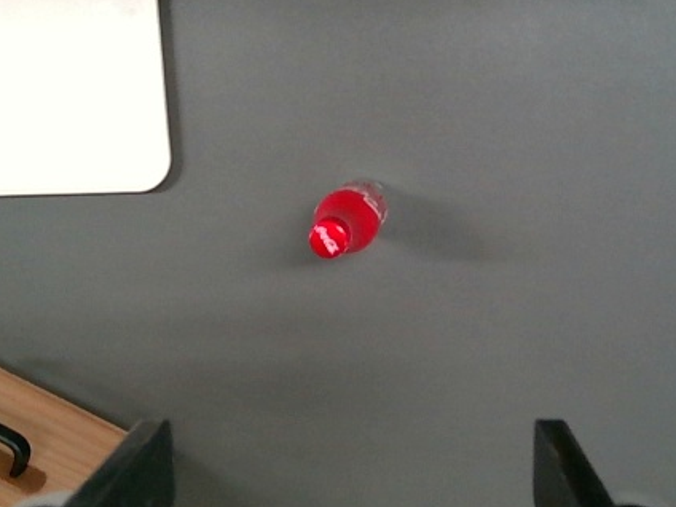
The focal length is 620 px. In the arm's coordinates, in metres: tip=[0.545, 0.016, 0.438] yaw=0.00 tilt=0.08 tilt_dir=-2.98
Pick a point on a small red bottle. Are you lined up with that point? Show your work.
Small red bottle: at (346, 220)
Where the gripper would land: (415, 209)
Gap right in the image ≈ -0.041 m
Gap up in the image ≈ 0.014 m
Image right, in the arm's axes = (cos(yaw), sin(yaw)) = (cos(0.00), sin(0.00)) = (1.000, 0.000)
Image up, in the arm's axes = (-sin(yaw), cos(yaw)) = (0.000, 1.000)
Move = gap right · image right + gap up · image up = -0.041 · (1.000, 0.000) + 0.014 · (0.000, 1.000) = (-0.041, 0.014) m
New position = tip + move = (0.545, 0.016) + (-0.041, 0.014) = (0.504, 0.030) m
Length of the move = √((-0.041)² + 0.014²) = 0.043 m
Lined up (within 0.02 m)? 0.043 ≥ 0.02, so no
